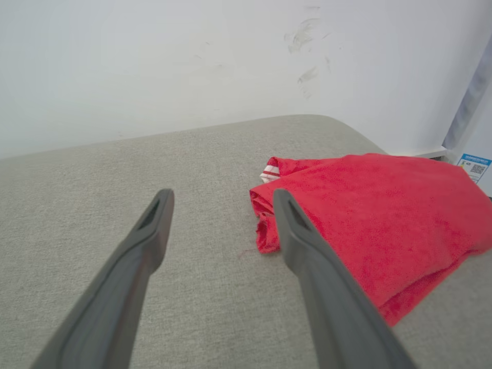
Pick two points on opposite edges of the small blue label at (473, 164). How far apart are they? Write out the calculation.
True span ≈ 7.9 cm
Opposite edges: (461, 156), (484, 172)
Span in the image = √((484 - 461)² + (172 - 156)²) = 28 px
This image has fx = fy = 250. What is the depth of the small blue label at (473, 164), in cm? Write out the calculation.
Depth = focal length × true span / span in the image = 250 × 7.9 / 28 = 70.5 cm
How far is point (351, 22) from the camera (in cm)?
54.7
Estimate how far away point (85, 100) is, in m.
0.568
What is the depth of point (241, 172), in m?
0.329
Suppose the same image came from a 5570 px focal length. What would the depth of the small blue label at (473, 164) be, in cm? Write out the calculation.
Depth = focal length × true span / span in the image = 5570 × 7.9 / 28 = 1571.5 cm
